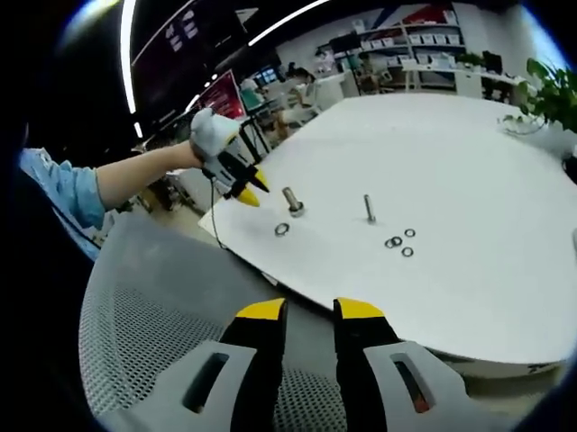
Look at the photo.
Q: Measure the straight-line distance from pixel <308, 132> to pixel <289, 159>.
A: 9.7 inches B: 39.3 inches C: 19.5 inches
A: A: 9.7 inches
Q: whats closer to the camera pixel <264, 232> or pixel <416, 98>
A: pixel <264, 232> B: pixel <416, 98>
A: A: pixel <264, 232>
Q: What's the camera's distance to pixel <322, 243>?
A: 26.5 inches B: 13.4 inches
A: B: 13.4 inches
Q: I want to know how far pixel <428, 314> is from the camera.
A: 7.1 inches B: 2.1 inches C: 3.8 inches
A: A: 7.1 inches
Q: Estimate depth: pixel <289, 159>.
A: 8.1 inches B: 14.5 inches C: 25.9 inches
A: C: 25.9 inches
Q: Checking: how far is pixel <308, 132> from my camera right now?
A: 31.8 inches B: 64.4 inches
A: A: 31.8 inches
